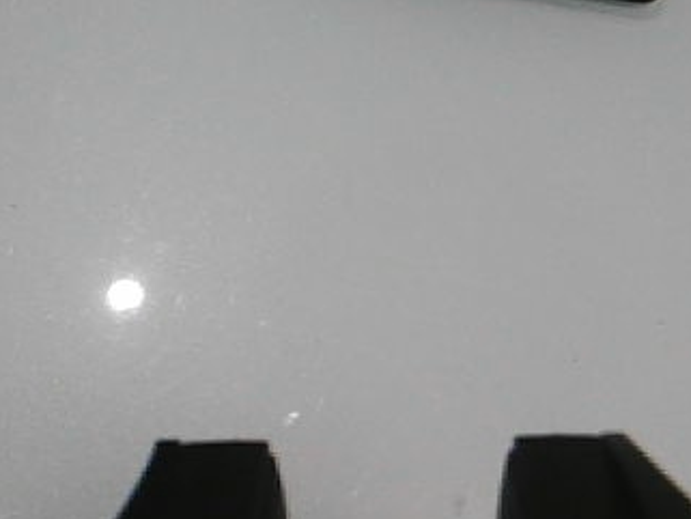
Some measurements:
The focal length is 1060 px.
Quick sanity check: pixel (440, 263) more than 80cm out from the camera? No.
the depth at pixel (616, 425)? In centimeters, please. 36.3cm.
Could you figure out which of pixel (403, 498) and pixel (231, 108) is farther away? Pixel (231, 108).
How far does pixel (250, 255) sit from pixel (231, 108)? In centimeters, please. 7.4cm.
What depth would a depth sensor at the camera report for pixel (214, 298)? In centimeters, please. 38.4cm.
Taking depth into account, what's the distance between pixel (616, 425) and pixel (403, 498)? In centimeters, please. 7.9cm.
